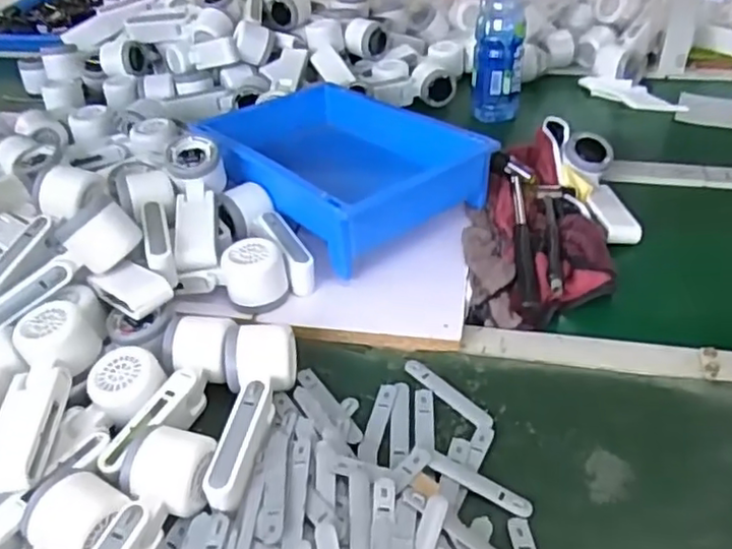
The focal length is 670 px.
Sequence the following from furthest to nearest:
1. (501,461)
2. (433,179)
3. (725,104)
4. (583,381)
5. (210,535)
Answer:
(725,104), (433,179), (583,381), (501,461), (210,535)

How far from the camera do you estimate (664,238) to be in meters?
0.77

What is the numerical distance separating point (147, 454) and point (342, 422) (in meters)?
0.15

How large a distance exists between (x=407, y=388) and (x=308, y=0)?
0.81 m

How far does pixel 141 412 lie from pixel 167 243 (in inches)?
6.75

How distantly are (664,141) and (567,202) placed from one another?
48.9cm

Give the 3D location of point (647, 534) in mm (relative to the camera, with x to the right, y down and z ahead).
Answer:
(198, 183, 471)

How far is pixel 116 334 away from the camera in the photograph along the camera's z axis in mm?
599

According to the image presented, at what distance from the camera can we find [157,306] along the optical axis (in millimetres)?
598

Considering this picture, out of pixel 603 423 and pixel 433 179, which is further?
pixel 433 179

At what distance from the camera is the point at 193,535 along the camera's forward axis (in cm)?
46.9

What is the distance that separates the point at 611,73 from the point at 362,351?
71.9cm

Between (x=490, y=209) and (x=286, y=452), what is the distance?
1.247 feet

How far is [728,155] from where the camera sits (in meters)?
1.06

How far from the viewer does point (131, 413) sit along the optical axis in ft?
1.75

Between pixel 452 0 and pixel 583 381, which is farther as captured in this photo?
pixel 452 0

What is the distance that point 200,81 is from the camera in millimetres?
1071

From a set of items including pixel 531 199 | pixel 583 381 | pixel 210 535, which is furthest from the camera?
pixel 531 199

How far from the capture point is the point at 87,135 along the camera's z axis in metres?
0.91

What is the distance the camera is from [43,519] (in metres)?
0.46

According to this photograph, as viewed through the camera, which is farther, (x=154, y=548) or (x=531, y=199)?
(x=531, y=199)

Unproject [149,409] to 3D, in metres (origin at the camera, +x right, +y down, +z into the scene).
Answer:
(-0.173, 0.108, 0.536)

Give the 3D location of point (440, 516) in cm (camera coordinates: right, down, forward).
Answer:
(5.1, 16.7, 46.0)
